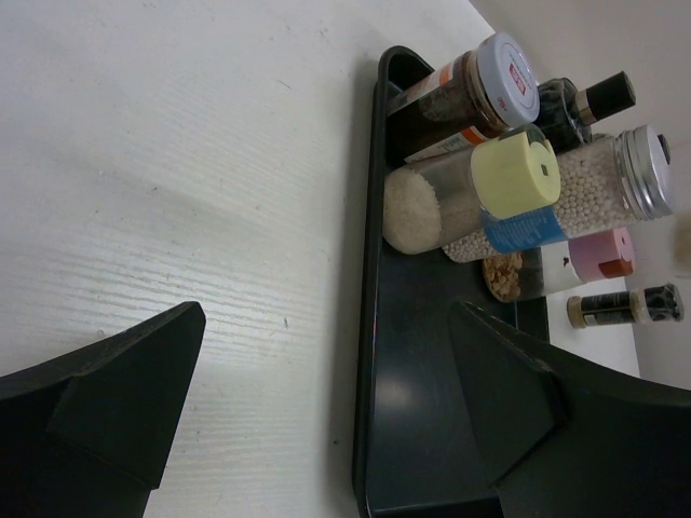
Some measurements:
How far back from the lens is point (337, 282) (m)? Approx. 0.260 metres.
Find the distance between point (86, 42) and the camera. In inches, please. Approx. 7.4 inches.
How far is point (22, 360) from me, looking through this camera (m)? Approx. 0.149 metres.
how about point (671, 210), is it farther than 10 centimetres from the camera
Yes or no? Yes.
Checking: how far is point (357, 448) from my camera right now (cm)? Approx. 22.7 centimetres.
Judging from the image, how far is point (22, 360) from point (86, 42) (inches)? Approx. 5.5 inches.
